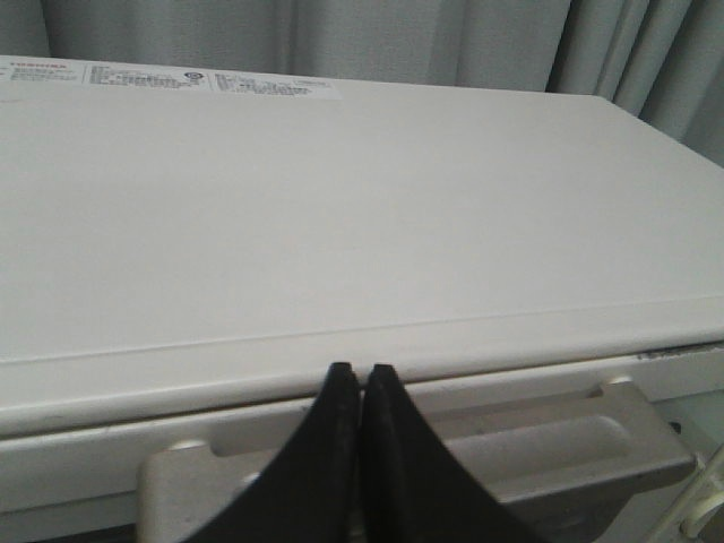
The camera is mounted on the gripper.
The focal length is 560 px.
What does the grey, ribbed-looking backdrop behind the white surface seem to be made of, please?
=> It seems to be made of fabric.
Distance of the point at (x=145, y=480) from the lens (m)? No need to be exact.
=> about 0.11 m
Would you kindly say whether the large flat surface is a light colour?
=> Yes, the large flat surface is a light colour.
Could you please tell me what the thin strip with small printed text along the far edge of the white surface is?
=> It is a printed label.
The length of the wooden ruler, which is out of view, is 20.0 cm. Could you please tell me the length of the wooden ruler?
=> 20.0 cm
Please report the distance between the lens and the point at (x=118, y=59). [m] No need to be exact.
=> about 0.37 m
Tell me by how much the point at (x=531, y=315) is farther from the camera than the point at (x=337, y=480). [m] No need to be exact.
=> about 0.08 m
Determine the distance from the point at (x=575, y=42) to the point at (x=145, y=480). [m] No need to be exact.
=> about 0.47 m
